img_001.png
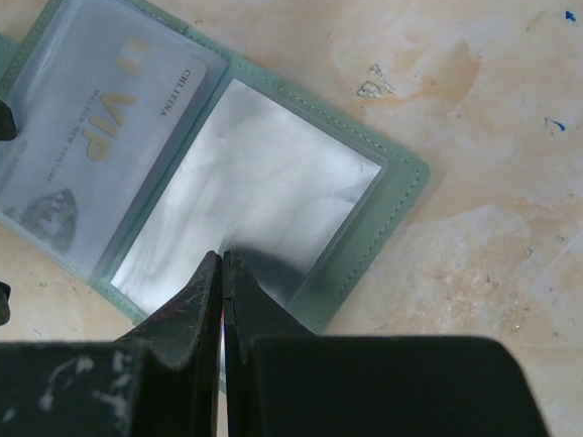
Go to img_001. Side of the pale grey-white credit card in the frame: left.
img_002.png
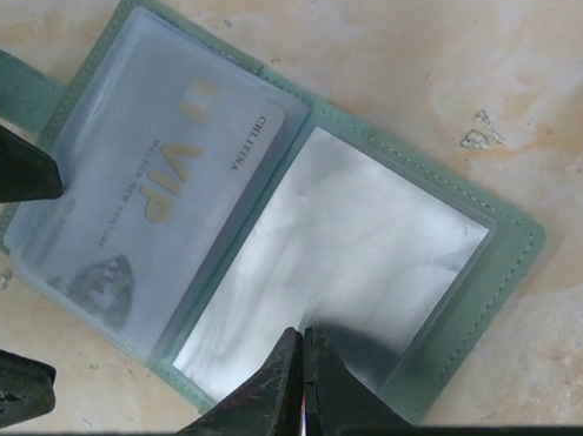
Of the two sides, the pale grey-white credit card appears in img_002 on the left.
